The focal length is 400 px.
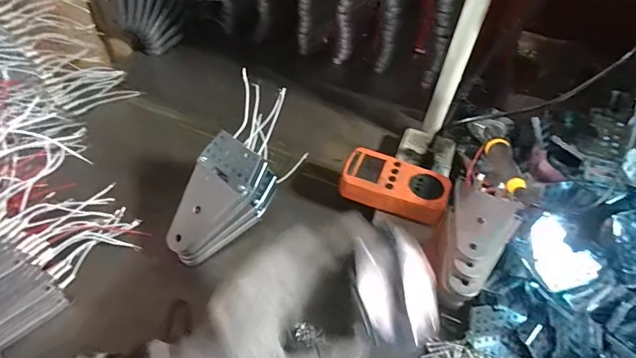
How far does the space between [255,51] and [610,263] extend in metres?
0.67

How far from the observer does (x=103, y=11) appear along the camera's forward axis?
636 mm

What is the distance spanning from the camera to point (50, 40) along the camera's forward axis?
555 mm

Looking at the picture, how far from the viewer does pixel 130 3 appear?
2.128ft

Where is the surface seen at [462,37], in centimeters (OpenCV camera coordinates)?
(17.6, -17.2, 49.0)

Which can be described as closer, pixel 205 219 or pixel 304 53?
pixel 205 219

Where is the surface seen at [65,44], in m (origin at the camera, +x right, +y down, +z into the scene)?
(-0.359, -0.191, 0.570)

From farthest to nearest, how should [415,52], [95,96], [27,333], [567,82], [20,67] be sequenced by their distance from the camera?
[415,52] > [567,82] > [95,96] > [20,67] > [27,333]

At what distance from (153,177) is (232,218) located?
19.0 cm

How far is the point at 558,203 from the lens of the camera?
0.46 meters

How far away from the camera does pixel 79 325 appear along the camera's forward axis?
16.26 inches

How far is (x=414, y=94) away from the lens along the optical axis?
85.2 centimetres

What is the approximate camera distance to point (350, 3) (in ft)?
2.34

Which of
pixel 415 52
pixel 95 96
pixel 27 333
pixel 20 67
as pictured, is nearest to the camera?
pixel 27 333

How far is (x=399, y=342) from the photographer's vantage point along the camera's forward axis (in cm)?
24.1

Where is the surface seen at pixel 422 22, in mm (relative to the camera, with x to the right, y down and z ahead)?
(205, -307, 789)

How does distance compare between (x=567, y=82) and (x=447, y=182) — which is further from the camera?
(x=567, y=82)

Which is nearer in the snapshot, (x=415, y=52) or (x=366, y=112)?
(x=366, y=112)

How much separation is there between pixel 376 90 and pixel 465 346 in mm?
561

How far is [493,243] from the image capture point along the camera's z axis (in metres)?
0.41

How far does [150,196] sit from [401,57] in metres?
0.56

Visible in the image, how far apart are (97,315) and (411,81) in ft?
2.28

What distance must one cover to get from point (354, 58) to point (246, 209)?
19.47 inches
